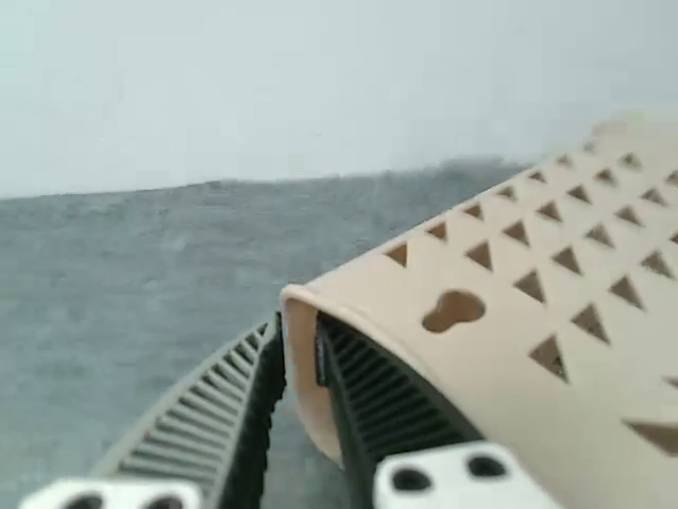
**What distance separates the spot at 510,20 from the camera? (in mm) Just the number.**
253

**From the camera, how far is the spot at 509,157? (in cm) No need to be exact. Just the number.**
30

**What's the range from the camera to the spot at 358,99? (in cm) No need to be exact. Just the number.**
28

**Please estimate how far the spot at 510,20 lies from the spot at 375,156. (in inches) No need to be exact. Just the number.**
4

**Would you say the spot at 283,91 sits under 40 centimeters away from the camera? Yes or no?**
yes

